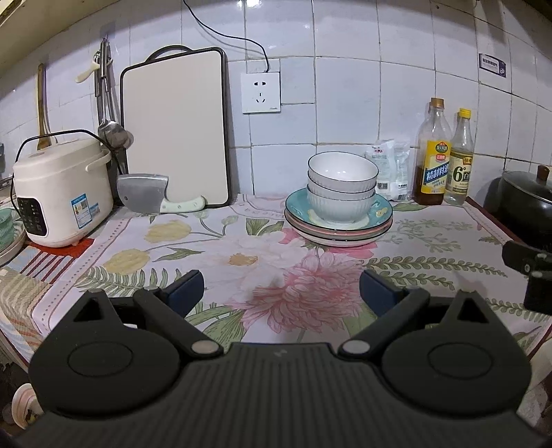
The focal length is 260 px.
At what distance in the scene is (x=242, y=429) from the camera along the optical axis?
3.5cm

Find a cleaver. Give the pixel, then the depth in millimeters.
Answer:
[155, 198], 571 millimeters

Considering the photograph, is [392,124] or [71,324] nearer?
[71,324]

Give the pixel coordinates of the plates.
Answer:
[338, 227]

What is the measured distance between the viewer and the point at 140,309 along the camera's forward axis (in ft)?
0.265

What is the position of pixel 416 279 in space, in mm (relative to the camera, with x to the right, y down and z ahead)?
(204, 98, 332)

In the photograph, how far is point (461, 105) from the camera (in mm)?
503

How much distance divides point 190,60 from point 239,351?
59.7cm

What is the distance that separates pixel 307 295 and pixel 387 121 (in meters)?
0.451

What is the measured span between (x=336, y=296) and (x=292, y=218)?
0.160 metres

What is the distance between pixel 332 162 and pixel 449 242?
275 millimetres

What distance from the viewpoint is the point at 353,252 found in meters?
0.409

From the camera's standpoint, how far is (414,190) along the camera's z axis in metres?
0.591

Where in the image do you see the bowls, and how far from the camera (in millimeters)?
(341, 186), 380 millimeters

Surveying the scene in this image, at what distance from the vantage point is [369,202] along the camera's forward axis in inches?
16.02

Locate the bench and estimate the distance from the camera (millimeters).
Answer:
(220, 248), 436 millimeters

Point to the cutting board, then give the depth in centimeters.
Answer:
(176,128), 53.3 centimeters

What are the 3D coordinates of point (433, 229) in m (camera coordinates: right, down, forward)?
(0.318, 0.033, 0.459)

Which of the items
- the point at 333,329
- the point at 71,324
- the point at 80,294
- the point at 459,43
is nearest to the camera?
the point at 71,324

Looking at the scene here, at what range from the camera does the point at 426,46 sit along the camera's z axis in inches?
17.69

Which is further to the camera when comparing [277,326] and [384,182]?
[384,182]

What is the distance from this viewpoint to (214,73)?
49.2cm
